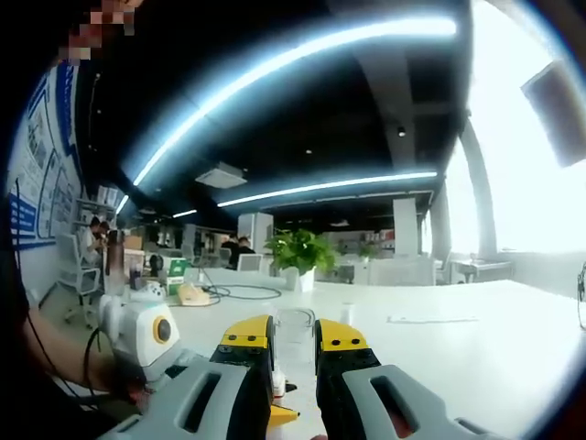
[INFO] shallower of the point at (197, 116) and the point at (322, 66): the point at (322, 66)
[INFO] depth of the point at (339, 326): 0.1 m
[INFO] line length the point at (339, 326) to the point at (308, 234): 0.8 m
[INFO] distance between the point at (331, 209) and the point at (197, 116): 4.3 m
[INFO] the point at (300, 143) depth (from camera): 2.9 m
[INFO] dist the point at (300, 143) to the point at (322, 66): 1.4 m
